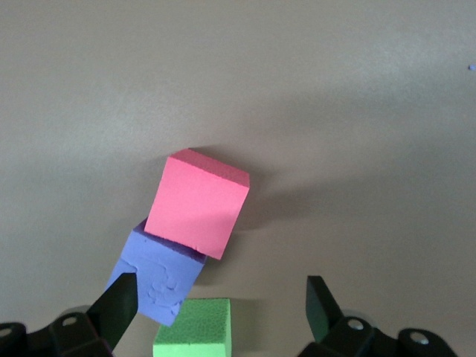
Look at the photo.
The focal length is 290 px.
In this image, the pink block @ [202, 193] sits on the gripper's left.
The horizontal offset in the image from the tool tip to the purple block @ [167, 267] is 0.04 m left.
The remaining forward travel before the fingers are even with the pink block @ [202, 193] is 0.04 m.
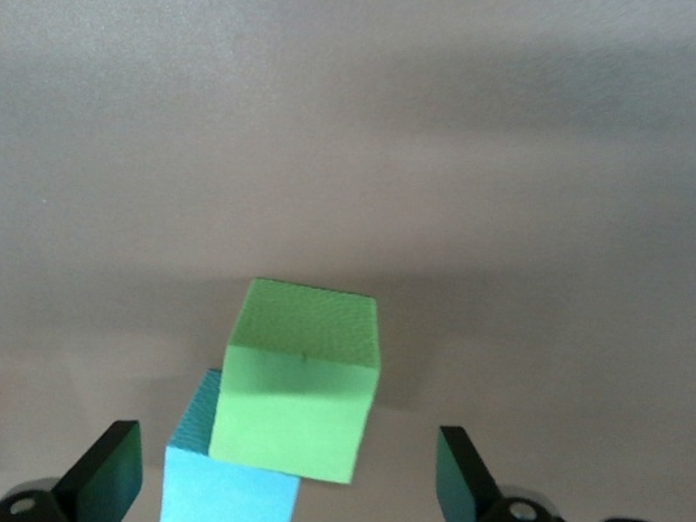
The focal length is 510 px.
In this image, the light blue cube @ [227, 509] sits on the gripper's left.
The remaining forward travel before the fingers are even with the green block is 0.03 m.
